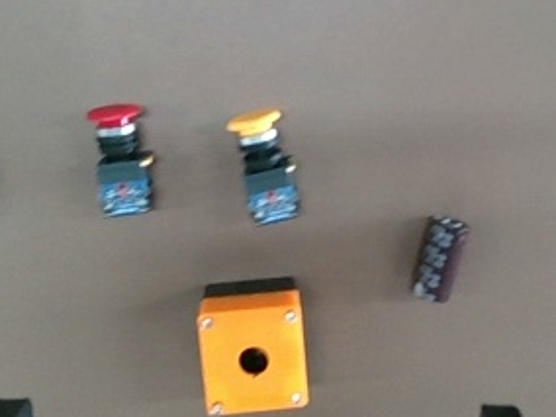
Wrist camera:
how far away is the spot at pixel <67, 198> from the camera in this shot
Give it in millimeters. Approximately 581 mm.
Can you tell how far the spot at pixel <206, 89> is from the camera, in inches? Approximately 22.1 in.
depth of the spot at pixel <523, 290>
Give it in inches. Approximately 23.9 in.
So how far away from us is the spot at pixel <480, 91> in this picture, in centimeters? Approximately 56.4 cm.
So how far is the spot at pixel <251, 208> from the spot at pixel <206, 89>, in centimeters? Approximately 9.5 cm.
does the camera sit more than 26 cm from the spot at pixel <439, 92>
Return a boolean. True
